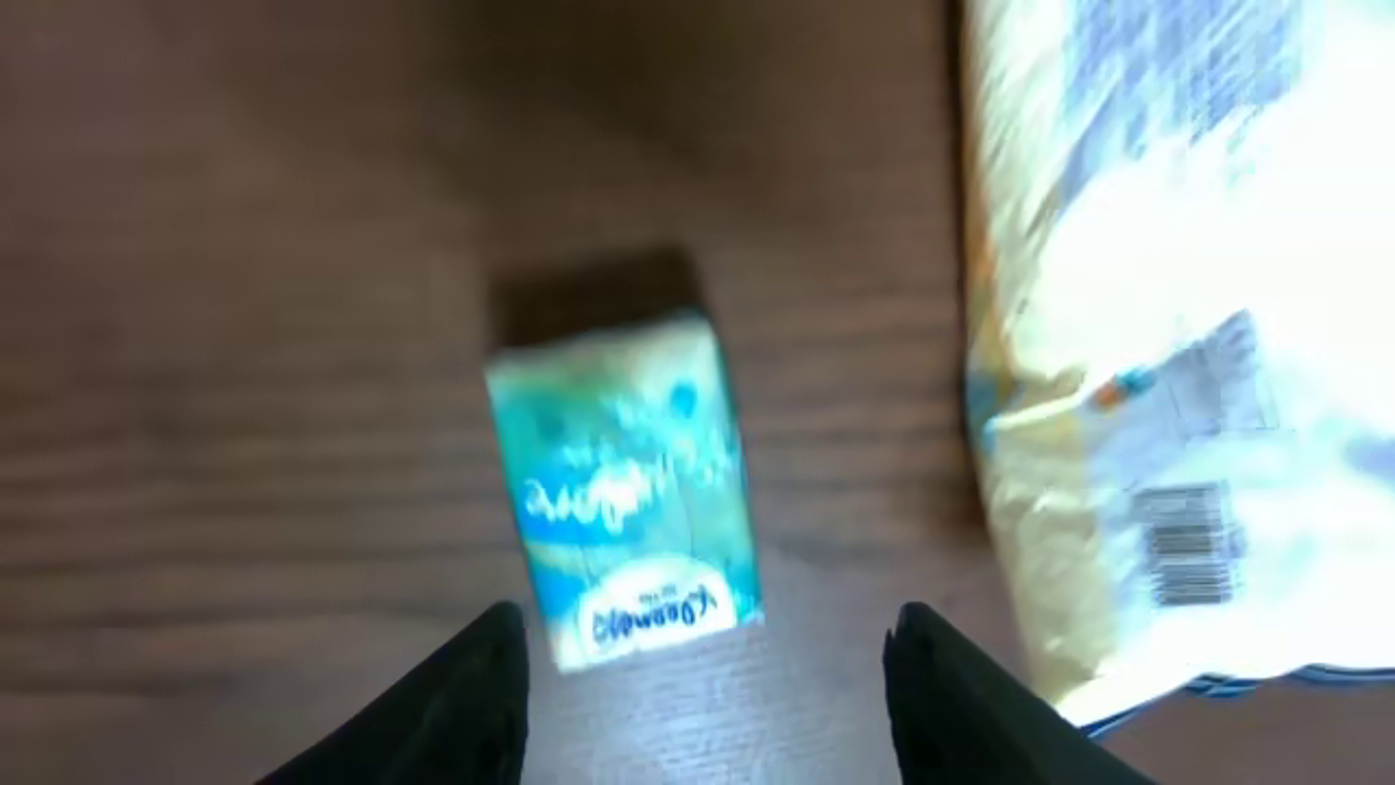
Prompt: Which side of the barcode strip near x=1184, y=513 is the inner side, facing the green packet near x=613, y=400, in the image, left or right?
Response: Left

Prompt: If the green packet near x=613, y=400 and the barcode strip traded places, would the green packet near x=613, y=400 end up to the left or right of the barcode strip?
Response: Right

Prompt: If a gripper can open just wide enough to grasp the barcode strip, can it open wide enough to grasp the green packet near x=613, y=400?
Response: No

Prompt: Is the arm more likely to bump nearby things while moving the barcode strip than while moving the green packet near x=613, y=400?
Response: No

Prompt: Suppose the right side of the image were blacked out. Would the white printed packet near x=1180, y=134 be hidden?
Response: Yes

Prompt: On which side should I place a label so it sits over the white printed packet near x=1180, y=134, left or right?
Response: Right

